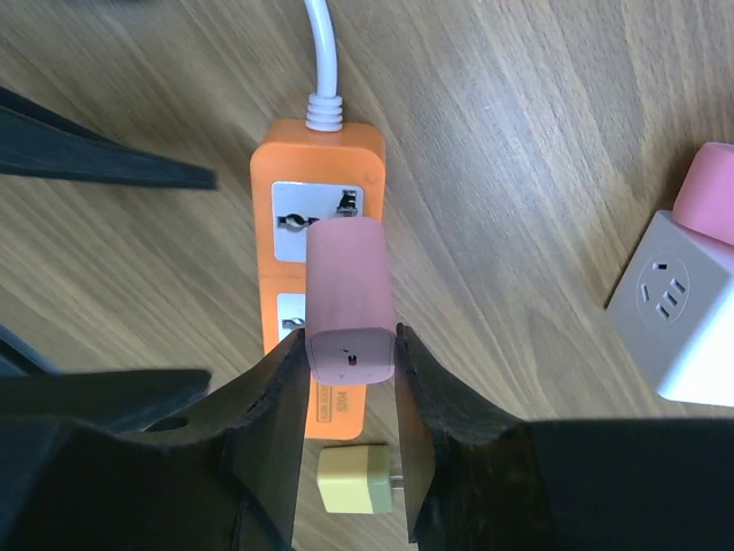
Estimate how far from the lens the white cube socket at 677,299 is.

7.0 inches

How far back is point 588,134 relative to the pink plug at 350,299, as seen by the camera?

1.7 inches

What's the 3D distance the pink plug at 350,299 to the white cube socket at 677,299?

5.3 inches

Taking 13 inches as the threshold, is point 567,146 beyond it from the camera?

No

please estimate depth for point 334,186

6.5 inches

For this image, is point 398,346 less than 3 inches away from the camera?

No

